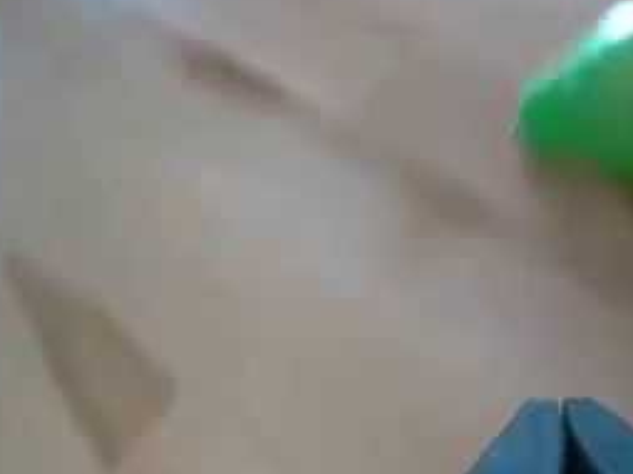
1. Checking: how far is the point at column 6, row 281 from my camera right now (centimeters)?
31 cm
2. Estimate the real-world distance between the point at column 93, row 264 and the point at column 529, row 122. Give it in centimeters.
16 cm
3. Estimate depth: the point at column 304, row 338. Give it in centimeters.
23 cm
